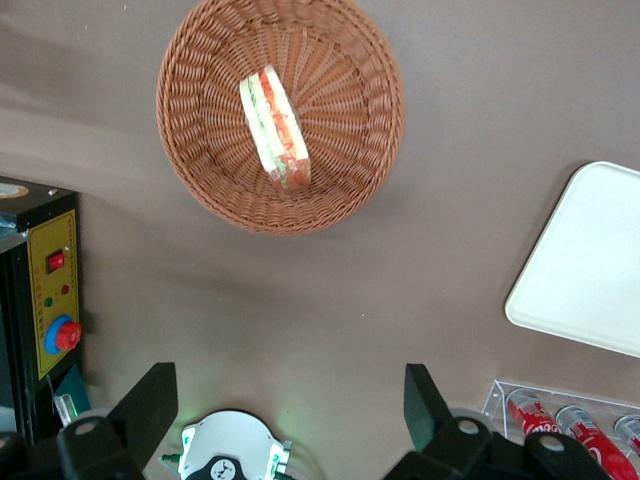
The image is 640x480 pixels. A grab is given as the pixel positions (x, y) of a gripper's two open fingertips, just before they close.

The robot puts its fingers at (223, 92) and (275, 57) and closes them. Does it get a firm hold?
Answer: No

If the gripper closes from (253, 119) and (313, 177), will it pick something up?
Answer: No

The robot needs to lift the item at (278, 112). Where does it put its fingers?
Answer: [[248, 154], [314, 135]]

